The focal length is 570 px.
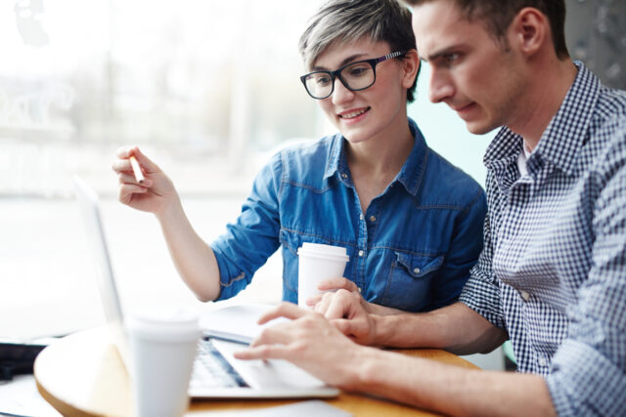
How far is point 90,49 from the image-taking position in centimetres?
267

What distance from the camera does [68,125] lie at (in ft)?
8.91

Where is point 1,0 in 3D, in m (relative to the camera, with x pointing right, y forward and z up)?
(-1.20, 2.18, 0.80)

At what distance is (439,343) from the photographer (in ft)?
4.17

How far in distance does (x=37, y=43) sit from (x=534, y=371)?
2.23 m

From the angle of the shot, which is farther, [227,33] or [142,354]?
[227,33]

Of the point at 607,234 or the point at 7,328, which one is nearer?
the point at 607,234

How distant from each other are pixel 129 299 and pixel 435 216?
2038mm

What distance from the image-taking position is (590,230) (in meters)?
1.03

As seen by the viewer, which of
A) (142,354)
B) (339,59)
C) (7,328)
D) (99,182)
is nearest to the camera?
(142,354)

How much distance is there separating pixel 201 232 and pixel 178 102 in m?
0.79

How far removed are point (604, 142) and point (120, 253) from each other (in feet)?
8.53

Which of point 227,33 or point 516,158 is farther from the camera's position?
point 227,33

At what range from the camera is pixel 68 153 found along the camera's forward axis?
8.98 feet

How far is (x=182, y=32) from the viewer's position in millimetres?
3104

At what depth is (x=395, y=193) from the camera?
159cm

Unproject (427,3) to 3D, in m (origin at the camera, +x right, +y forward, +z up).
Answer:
(0.24, 1.17, 0.42)

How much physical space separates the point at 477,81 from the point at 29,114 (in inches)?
82.8

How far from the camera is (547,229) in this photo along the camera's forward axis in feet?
3.64

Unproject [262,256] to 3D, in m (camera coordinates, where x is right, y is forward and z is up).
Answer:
(-0.15, 1.67, -0.14)

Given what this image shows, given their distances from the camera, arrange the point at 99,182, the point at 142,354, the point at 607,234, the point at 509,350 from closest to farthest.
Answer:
the point at 142,354 < the point at 607,234 < the point at 509,350 < the point at 99,182

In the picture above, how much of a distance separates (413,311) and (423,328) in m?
0.34

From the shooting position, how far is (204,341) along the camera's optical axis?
1.11 meters
